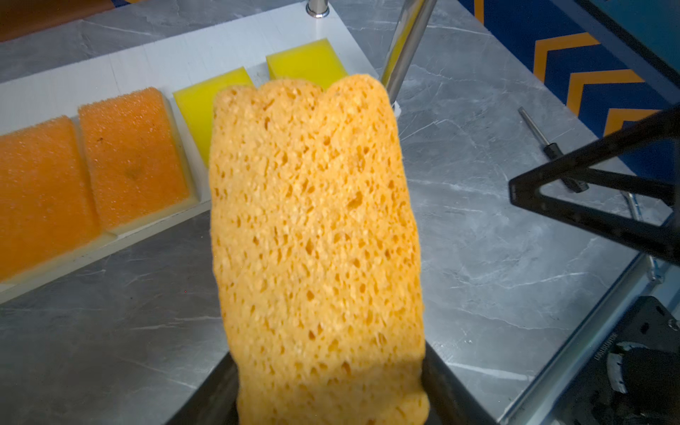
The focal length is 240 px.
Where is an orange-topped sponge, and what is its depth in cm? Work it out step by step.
Pixel: (142, 185)
Edge pixels: (117, 97), (151, 221)
Apparent span = sqrt((151 - 117)**2 + (221 - 97)**2) = 129 px
Physical span ~ 11.7 cm
Depth = focal length * physical span / apparent span = 240 * 11.7 / 129 = 21.8 cm
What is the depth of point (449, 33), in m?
0.422
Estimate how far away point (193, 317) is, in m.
0.247
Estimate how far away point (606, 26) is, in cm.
36.5
